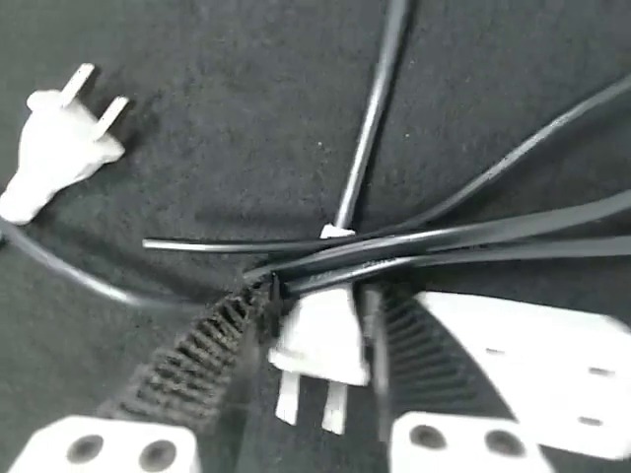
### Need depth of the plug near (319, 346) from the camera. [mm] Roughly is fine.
117

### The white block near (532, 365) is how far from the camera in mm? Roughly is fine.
112

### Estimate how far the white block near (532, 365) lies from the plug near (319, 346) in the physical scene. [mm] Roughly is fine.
53

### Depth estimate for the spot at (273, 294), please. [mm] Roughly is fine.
119

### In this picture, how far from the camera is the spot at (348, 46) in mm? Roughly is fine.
117

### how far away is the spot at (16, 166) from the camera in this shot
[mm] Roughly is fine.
137

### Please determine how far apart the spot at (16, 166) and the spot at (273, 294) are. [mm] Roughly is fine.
89

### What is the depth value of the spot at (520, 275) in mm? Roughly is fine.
121

